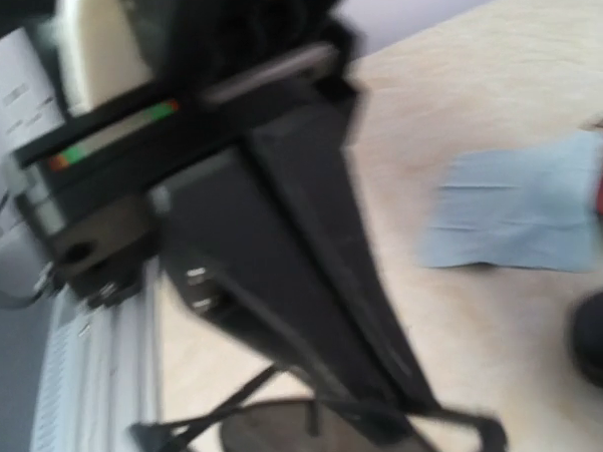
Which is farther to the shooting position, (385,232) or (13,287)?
(13,287)

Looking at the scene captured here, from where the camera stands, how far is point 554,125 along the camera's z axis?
16.98 inches

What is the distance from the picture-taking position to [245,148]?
0.12 m

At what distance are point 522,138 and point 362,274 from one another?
1.253 ft

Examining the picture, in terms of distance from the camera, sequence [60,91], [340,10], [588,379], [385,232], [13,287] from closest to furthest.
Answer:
[60,91], [588,379], [385,232], [13,287], [340,10]

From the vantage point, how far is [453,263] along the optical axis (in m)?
0.36

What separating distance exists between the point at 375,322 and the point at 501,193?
0.32 meters

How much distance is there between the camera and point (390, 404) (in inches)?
4.41

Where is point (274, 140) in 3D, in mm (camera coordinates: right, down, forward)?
(-6, -19, 113)

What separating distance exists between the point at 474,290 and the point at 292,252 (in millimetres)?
265

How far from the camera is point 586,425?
9.69 inches

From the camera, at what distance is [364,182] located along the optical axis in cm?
48.0

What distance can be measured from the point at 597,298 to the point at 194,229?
25.5cm

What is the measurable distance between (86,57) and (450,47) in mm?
600

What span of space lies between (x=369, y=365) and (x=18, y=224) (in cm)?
63.0

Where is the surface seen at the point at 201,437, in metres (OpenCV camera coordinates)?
(-0.070, 0.149, 0.341)

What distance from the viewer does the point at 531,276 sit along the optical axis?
331mm

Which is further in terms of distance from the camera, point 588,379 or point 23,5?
point 588,379

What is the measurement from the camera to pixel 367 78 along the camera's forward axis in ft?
2.10

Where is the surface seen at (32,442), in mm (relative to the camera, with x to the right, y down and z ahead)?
(-233, 188, 392)

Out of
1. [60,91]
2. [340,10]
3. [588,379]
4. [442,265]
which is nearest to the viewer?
[60,91]

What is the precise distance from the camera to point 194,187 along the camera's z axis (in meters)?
0.10

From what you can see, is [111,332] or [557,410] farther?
[111,332]
